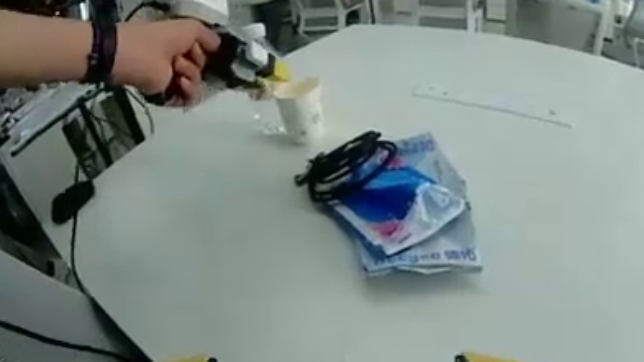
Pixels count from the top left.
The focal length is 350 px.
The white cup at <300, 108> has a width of 0.059 m.
